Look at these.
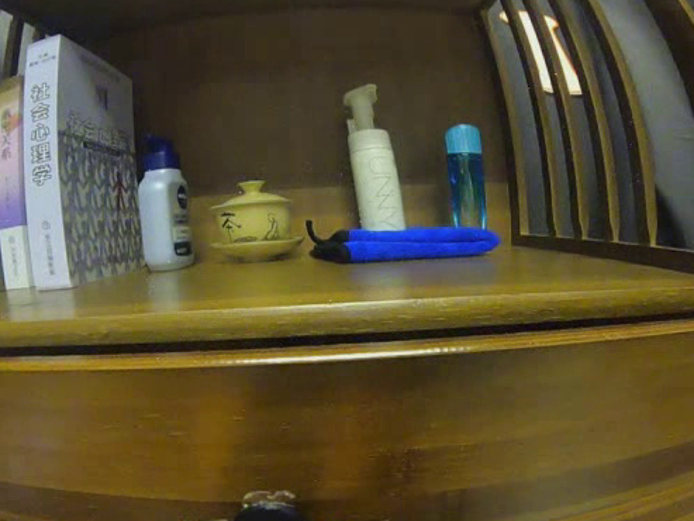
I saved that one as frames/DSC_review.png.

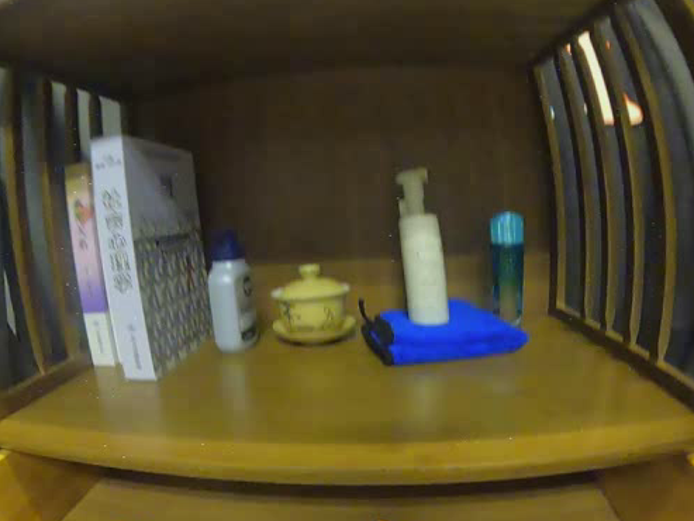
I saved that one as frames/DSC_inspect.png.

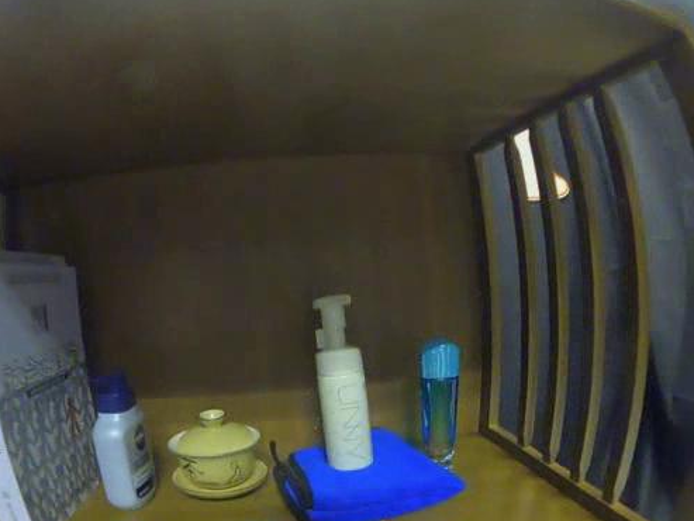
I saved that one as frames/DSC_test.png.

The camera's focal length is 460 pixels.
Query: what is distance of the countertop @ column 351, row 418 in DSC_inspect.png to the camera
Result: Depth: 283 millimeters.
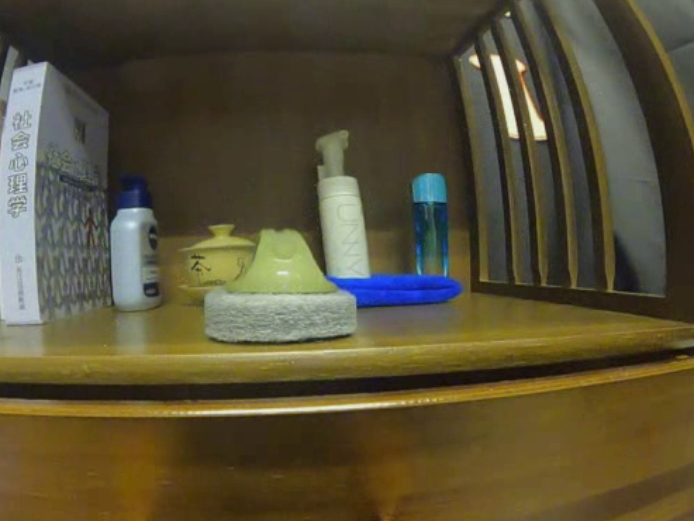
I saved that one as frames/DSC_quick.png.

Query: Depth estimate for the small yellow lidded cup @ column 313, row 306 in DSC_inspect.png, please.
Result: About 437 millimeters from the camera.
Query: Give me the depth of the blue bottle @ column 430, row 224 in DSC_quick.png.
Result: Maybe 455 millimeters.
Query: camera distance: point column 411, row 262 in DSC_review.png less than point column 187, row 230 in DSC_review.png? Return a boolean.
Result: true
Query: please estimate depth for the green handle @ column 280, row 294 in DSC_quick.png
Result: 202 millimeters.
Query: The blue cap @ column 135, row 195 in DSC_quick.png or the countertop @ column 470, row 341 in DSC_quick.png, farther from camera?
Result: The blue cap is further away.
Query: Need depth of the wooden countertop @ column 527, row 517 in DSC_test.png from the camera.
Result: The wooden countertop @ column 527, row 517 in DSC_test.png sits about 282 millimeters away.
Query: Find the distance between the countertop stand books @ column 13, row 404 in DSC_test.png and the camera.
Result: The camera is 237 millimeters from the countertop stand books @ column 13, row 404 in DSC_test.png.
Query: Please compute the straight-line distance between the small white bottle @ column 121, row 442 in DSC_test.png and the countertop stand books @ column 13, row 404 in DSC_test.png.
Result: They're about 96 millimeters apart.
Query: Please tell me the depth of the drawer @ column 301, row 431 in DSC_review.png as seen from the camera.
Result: The drawer @ column 301, row 431 in DSC_review.png sits about 132 millimeters away.
